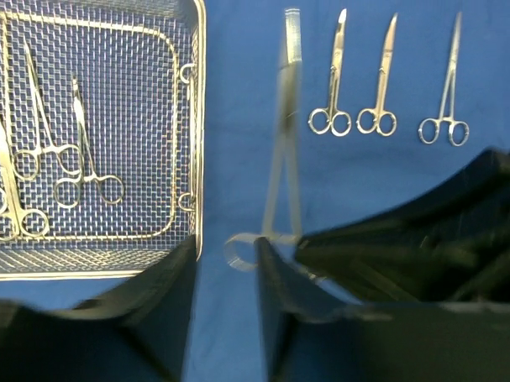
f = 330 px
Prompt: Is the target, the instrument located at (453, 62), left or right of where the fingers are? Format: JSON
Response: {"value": "right"}

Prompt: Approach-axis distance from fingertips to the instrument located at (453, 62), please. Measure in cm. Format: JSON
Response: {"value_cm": 31}

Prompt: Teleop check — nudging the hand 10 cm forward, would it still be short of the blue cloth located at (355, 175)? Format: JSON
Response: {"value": true}

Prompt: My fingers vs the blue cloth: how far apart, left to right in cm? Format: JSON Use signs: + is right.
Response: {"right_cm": 14}

